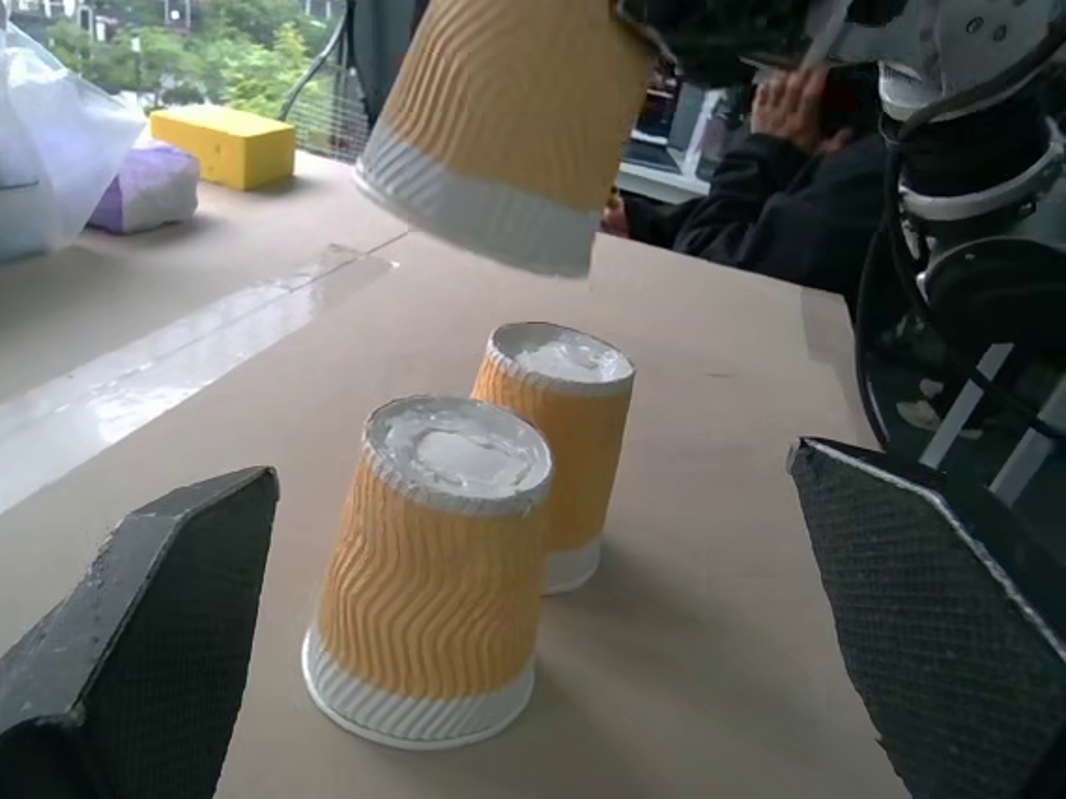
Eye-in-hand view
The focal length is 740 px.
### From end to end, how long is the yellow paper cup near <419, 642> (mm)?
100 mm.

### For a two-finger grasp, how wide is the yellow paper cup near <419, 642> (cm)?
5.9 cm.

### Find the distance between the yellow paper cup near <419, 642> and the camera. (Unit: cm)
20.1 cm.

